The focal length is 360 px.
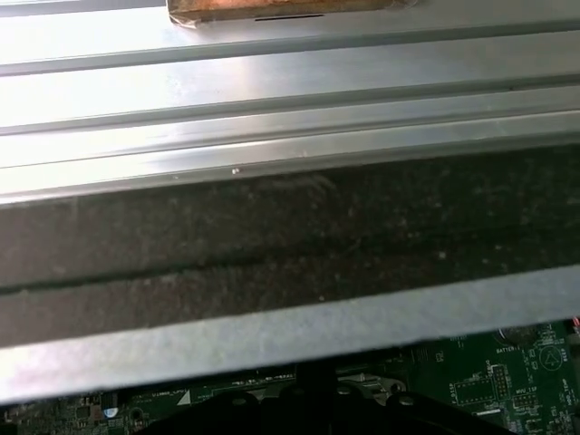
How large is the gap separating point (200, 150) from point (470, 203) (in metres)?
0.20

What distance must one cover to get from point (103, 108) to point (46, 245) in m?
0.21

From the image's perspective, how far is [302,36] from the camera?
8.90 inches

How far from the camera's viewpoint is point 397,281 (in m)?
0.04

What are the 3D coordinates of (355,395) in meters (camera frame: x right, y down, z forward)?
(0.018, 0.046, 0.095)

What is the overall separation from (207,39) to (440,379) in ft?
0.77

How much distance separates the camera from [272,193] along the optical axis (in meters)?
0.04

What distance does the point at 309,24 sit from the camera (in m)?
0.23

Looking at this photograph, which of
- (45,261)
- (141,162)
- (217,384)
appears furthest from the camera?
(141,162)

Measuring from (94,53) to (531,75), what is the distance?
0.911 ft

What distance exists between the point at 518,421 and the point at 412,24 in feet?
0.78

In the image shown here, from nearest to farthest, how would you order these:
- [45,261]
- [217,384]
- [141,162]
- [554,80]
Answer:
[45,261] < [217,384] < [141,162] < [554,80]

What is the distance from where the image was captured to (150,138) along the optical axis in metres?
0.21

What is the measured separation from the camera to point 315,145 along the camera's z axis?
218mm

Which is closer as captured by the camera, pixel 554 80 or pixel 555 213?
pixel 555 213

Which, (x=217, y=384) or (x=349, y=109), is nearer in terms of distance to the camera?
(x=217, y=384)

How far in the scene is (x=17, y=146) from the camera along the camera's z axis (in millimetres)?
208

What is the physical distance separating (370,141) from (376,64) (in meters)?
0.05

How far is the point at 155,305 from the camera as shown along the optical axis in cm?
3.4

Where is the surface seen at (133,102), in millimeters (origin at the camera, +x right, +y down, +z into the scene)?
(-94, -72, 215)

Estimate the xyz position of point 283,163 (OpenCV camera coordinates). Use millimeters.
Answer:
(-4, -35, 216)

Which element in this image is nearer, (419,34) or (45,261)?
(45,261)

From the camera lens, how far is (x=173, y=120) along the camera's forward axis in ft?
0.71
